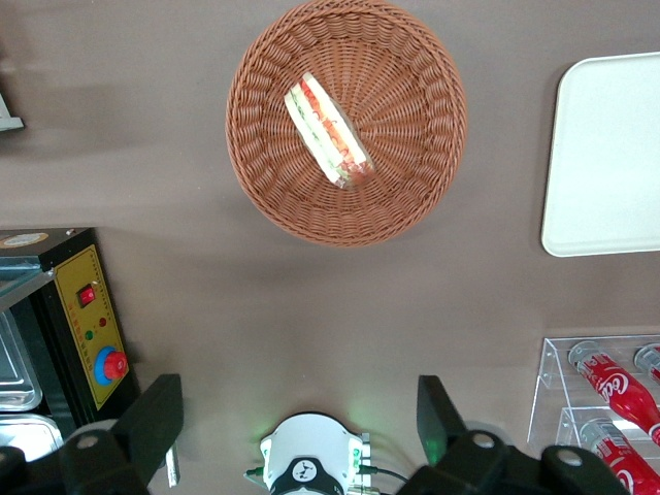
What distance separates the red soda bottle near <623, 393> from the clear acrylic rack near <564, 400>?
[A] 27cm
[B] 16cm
B

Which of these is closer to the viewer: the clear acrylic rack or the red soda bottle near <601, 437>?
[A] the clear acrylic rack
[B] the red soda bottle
B

